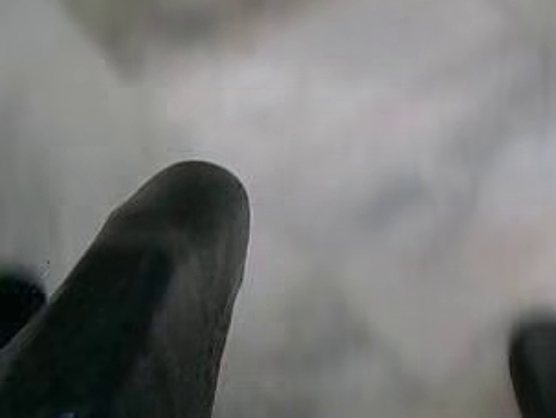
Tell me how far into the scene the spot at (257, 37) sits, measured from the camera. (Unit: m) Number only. 0.678
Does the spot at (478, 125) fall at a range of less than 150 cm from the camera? yep
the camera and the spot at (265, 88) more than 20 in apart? yep
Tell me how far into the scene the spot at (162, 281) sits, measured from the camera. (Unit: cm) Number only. 7.2
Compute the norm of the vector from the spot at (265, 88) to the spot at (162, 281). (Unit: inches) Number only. 24.1
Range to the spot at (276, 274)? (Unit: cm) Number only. 65.7
